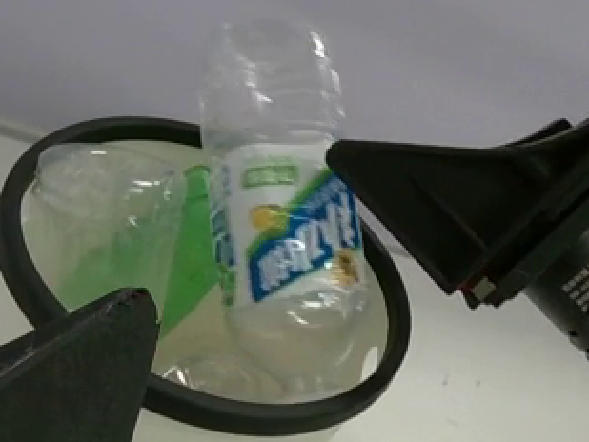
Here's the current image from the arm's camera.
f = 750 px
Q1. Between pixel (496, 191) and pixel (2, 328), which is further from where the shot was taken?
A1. pixel (2, 328)

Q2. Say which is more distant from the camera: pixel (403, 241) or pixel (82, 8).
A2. pixel (82, 8)

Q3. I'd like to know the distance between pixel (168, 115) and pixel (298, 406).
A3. 52.4 centimetres

